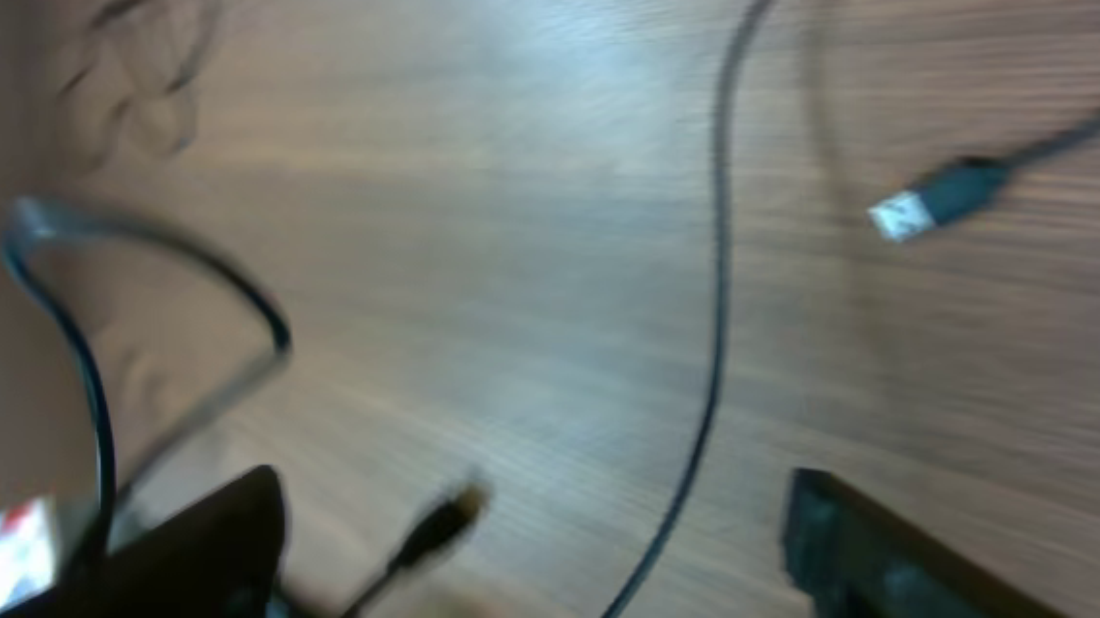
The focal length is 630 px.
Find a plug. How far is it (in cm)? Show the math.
Position in the image: (959, 188)
Opposite edges: (929, 174), (954, 220)
Size in pixels = √((954 − 929)² + (220 − 174)²) = 52 px
True size ≈ 1.6 cm
Distance from the camera = focal length × true size ÷ size in pixels = 630 × 1.6 ÷ 52 = 19.4 cm
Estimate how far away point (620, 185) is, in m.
0.255
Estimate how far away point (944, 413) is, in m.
0.200
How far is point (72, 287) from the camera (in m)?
0.729
